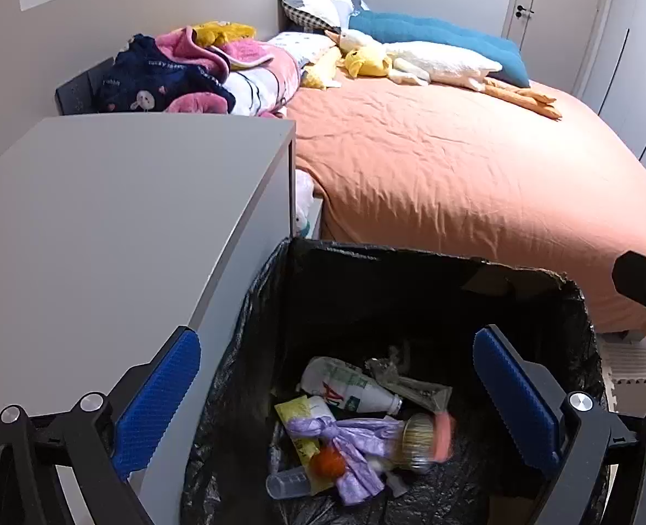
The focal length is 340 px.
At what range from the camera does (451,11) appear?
81.03 inches

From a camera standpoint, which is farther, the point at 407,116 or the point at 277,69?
the point at 407,116

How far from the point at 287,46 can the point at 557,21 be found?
253.9 cm

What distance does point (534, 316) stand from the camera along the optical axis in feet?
1.201

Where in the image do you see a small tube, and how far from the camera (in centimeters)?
(287,484), 35.2 centimeters

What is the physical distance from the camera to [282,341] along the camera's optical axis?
398mm

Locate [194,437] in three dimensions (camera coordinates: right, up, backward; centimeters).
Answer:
(-10.2, -13.9, -22.9)

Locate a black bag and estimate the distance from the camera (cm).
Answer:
(249, 333), 31.0 cm

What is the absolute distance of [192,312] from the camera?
208mm

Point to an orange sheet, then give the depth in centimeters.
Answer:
(474,169), 87.0 centimeters

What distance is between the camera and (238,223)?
0.872 ft

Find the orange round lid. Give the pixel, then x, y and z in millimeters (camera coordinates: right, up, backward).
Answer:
[327, 465], at (3, -248, -360)

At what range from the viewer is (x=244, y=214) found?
10.81 inches

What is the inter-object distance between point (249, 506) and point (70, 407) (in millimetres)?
204

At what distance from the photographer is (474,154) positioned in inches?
36.13

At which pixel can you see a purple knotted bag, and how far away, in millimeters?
(358, 449), 385 millimeters

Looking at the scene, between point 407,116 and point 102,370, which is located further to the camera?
point 407,116

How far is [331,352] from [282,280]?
0.523 ft

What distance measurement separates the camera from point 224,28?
29.05 inches

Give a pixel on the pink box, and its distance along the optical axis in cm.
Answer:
(442,435), 39.2 cm

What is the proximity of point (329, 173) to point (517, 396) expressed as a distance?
0.770 meters

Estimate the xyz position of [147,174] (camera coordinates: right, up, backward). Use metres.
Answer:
(-0.178, 0.086, -0.302)

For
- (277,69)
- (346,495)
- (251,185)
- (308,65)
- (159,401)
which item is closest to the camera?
(159,401)
